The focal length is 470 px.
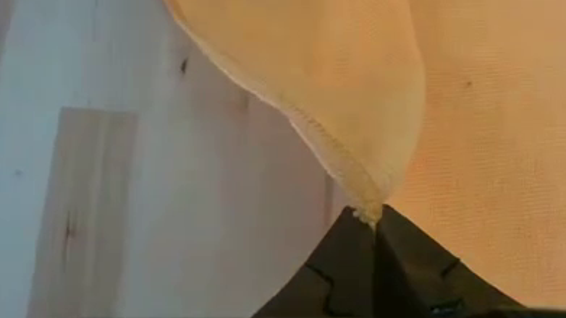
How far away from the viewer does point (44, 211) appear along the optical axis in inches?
8.92

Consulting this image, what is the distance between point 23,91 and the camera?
0.235 meters

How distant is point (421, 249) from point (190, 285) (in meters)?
0.159

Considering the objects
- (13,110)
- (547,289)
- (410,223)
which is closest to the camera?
(410,223)

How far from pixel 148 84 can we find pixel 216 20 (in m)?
0.045

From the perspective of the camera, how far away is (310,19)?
22.6 cm

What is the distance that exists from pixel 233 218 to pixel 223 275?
0.085ft

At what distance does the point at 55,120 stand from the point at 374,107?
152 mm

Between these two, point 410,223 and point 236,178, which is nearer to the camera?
point 410,223

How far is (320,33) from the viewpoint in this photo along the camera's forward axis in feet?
0.735

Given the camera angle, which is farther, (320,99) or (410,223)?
(320,99)

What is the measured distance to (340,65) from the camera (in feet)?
0.720

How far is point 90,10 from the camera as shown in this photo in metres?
0.239

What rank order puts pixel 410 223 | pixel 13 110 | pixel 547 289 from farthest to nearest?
1. pixel 13 110
2. pixel 547 289
3. pixel 410 223

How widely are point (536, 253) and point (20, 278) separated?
23.8cm

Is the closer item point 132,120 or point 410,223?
point 410,223

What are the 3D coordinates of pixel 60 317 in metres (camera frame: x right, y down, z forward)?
(-0.100, 0.071, 0.220)

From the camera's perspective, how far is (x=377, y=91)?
0.215m

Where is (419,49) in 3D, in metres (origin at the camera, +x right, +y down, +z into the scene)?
(0.067, -0.054, 0.227)

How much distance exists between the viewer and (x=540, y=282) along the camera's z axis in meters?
0.211

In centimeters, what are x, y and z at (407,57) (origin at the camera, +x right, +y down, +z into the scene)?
(6.0, -4.9, 22.3)

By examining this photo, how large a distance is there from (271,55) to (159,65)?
56 millimetres

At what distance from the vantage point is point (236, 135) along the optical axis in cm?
22.7
